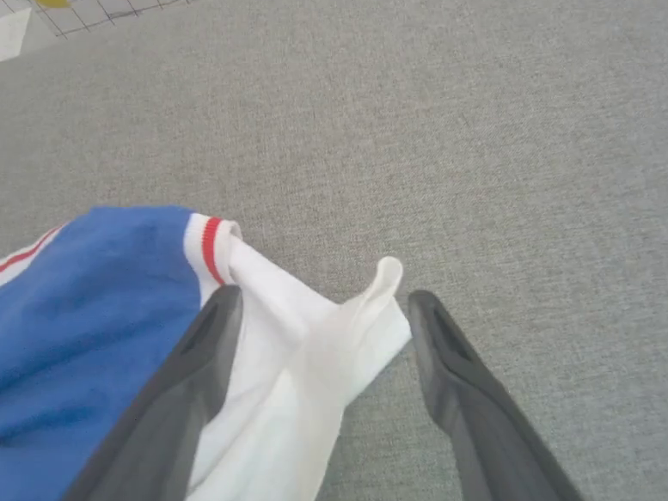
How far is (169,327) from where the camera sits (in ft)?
0.55

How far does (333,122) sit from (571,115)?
109mm

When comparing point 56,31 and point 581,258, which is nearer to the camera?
point 581,258

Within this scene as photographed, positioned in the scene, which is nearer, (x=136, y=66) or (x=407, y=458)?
(x=407, y=458)

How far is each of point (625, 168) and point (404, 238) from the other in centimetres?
9.8

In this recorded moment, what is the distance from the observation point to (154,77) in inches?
9.82

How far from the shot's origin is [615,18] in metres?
0.22

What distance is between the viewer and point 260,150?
210 millimetres

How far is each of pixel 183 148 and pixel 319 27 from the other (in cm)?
10.7

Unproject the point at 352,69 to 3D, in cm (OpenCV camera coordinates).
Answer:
(1.0, -9.6, 22.7)

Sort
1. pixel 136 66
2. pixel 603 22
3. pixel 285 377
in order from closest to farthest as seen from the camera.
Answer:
pixel 285 377 → pixel 603 22 → pixel 136 66

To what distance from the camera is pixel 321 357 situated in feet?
0.47

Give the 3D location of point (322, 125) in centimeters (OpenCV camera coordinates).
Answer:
(-0.5, -6.2, 21.1)

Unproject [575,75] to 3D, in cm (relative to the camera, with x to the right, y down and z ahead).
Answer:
(11.5, -8.4, 20.8)

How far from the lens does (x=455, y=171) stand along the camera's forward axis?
0.627 ft

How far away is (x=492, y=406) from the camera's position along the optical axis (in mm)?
74

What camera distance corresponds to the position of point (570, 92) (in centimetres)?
20.3

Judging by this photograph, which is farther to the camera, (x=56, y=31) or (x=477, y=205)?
(x=56, y=31)

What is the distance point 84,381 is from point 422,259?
0.14 meters

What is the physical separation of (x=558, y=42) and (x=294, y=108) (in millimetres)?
136

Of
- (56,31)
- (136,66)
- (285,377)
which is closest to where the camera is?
(285,377)

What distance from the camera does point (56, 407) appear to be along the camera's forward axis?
0.511 feet

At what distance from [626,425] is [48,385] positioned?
21.4 cm
